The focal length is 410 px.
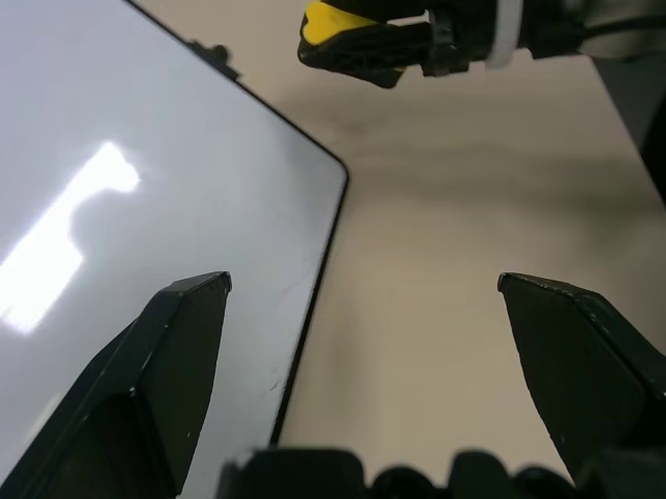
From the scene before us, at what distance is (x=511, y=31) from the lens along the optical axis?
18.8 cm

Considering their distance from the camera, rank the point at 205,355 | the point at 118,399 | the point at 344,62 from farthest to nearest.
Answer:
the point at 344,62 → the point at 205,355 → the point at 118,399

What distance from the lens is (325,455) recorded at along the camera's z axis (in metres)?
0.06

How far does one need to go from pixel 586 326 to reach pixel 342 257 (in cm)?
20.1

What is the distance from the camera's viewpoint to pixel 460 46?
196 millimetres

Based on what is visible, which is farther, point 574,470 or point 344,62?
point 344,62

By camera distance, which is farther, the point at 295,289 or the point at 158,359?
the point at 295,289

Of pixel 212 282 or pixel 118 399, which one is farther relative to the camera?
pixel 212 282

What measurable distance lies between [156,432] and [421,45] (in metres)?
0.20

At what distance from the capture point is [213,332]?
0.09 metres

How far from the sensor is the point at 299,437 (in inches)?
7.85

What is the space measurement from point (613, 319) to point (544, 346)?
1.6cm

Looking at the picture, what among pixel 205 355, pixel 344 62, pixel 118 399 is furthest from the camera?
pixel 344 62

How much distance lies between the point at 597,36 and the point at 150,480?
0.790 feet

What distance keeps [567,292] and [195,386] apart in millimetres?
73

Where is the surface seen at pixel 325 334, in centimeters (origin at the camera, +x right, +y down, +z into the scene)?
(-0.4, 4.7, 23.3)

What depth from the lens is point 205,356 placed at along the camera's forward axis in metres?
0.08

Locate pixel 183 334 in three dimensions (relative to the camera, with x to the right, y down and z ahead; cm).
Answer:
(-2.6, 1.5, 7.2)

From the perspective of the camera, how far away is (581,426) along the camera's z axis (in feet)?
0.23

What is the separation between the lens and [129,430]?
60mm

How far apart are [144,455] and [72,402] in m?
0.01

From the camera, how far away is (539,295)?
8.7cm

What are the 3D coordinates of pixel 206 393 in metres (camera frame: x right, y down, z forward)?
(-0.026, 0.030, 0.085)
